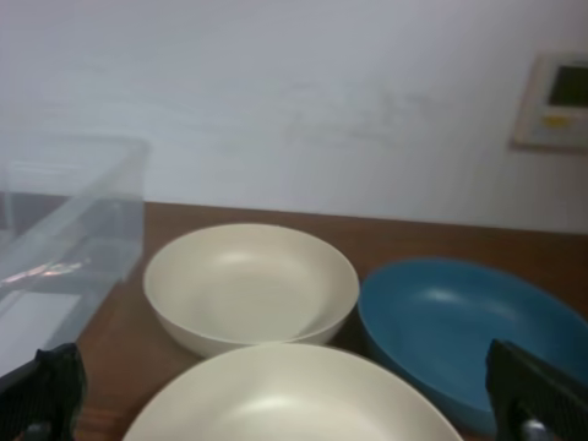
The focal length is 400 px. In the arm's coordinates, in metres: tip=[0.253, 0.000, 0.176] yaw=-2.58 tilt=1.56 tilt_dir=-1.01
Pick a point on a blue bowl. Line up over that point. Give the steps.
Blue bowl: pixel (441, 305)
Going straight down, the gripper lands: below the image
Gap right in the image: about 0.184 m
Gap up in the image: about 0.267 m
Image right, in the arm's axes = (cos(yaw), sin(yaw)) = (cos(-2.58), sin(-2.58)) = (-0.846, -0.533)
Image up, in the arm's axes = (-sin(yaw), cos(yaw)) = (0.533, -0.846)
Move = gap right * image right + gap up * image up = 0.184 * (-0.846, -0.533) + 0.267 * (0.533, -0.846) = (-0.013, -0.324) m
Goal = tip + move = (0.253, 0.000) + (-0.013, -0.324) = (0.240, -0.324) m
Distance to move = sqrt((-0.013)^2 + (-0.324)^2) = 0.324 m
Lined up to begin with (within 0.02 m)? 0.324 >= 0.02, so no
